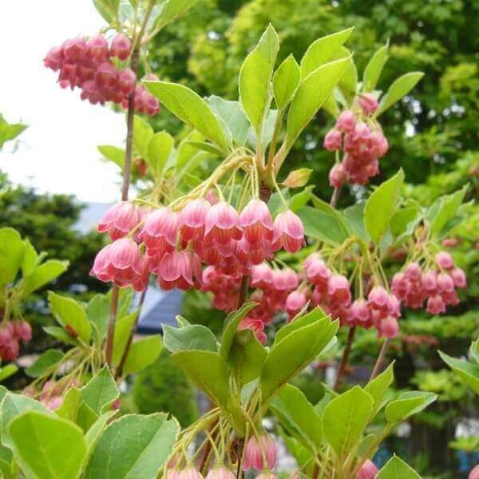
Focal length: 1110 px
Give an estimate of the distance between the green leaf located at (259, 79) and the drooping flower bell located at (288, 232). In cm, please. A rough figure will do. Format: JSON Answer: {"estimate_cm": 4}
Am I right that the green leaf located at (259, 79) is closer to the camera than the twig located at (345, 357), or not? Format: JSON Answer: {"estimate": true}
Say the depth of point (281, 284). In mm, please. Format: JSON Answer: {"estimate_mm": 383}
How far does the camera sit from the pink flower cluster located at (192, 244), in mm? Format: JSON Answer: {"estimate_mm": 273}
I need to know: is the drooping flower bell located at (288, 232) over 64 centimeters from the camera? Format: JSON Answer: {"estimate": false}
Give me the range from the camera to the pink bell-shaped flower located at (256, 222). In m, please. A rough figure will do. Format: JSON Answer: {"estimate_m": 0.25}
